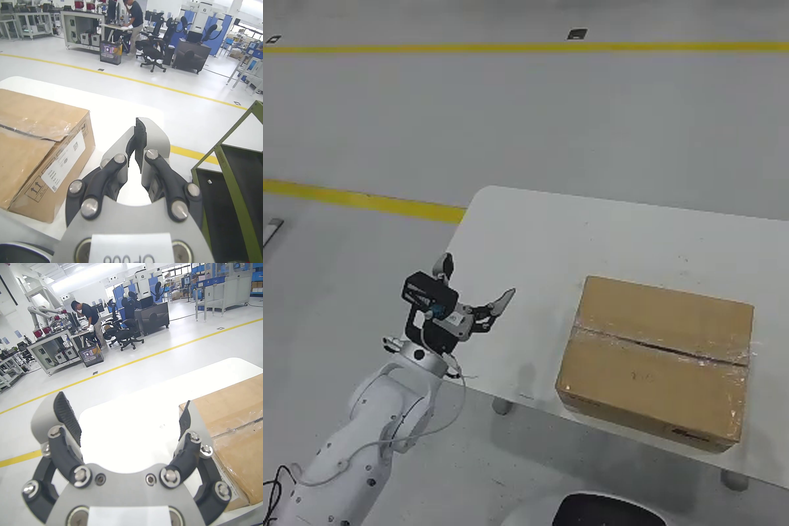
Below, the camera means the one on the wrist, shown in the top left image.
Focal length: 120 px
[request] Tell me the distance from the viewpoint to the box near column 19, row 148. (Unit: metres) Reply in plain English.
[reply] Measured from the camera, the box near column 19, row 148 is 0.22 metres away.
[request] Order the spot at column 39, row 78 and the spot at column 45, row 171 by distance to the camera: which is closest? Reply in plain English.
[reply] Of the spot at column 39, row 78 and the spot at column 45, row 171, the lower depth value goes to the spot at column 45, row 171.
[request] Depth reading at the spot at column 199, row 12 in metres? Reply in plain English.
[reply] The depth of the spot at column 199, row 12 is 2.58 metres.
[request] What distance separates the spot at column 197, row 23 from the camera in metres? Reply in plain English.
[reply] The distance between the lens and the spot at column 197, row 23 is 2.74 metres.
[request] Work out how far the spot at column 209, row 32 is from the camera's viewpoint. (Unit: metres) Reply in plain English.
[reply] The estimated depth of the spot at column 209, row 32 from the camera is 2.65 metres.
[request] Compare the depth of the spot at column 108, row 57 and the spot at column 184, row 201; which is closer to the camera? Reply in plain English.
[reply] For the spot at column 108, row 57 versus the spot at column 184, row 201, closer to the camera is the spot at column 184, row 201.
